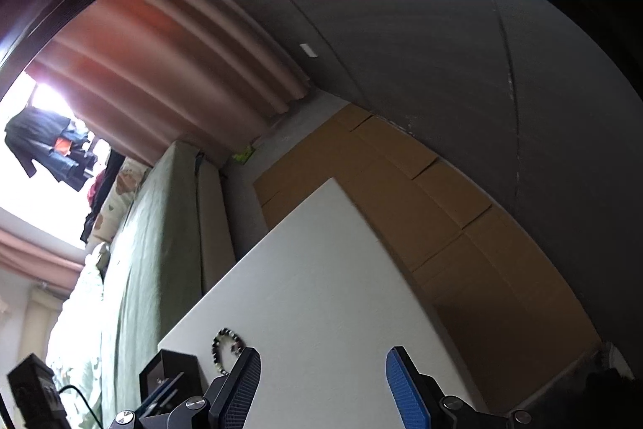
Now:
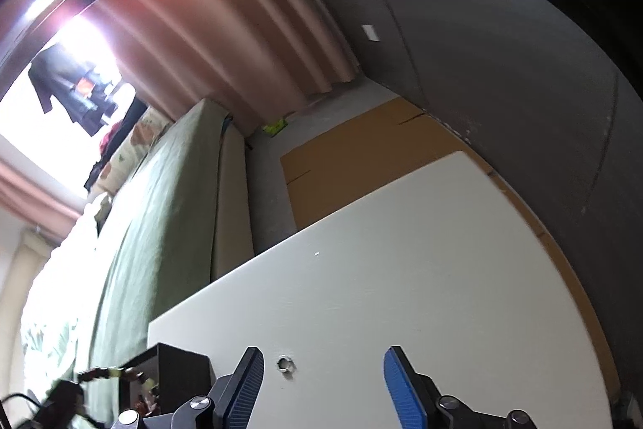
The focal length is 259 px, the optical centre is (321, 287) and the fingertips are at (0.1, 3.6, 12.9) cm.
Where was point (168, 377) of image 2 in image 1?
[172, 380]
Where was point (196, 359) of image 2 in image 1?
[189, 360]
